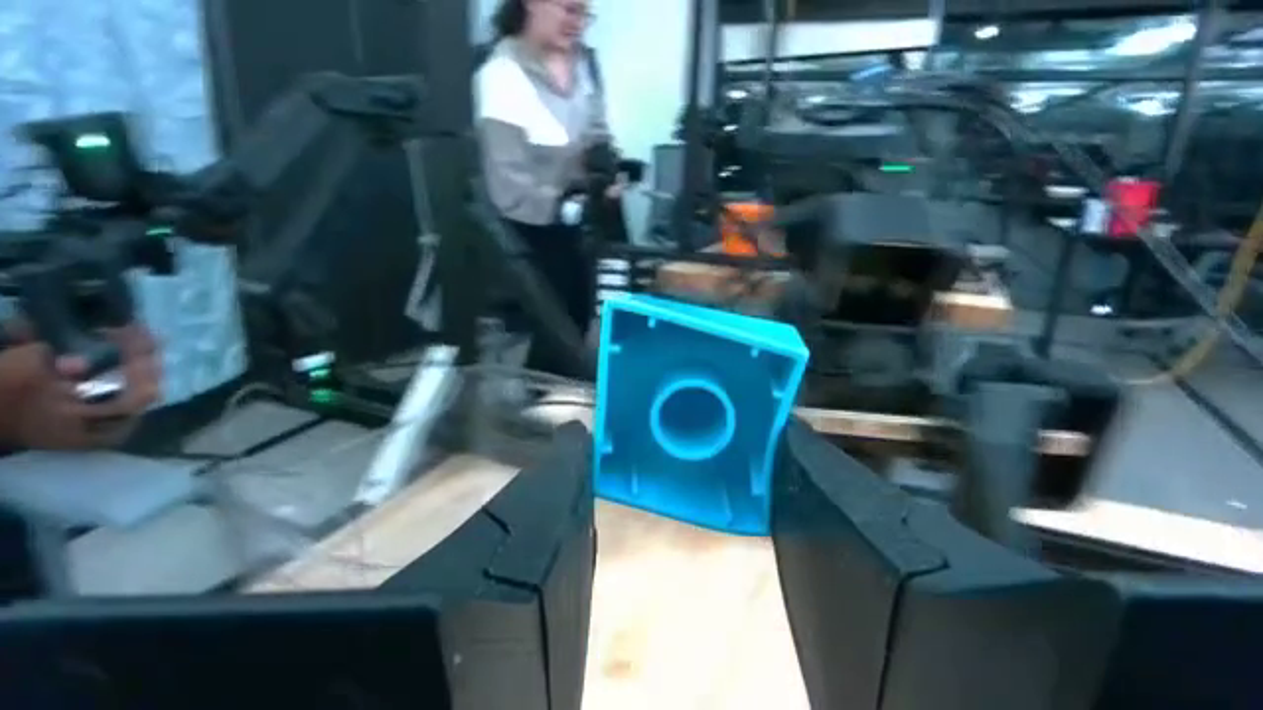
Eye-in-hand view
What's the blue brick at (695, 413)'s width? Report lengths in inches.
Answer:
Close to 1.1 inches.
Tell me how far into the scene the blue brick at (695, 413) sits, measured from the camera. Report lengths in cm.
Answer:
Around 10.3 centimeters.
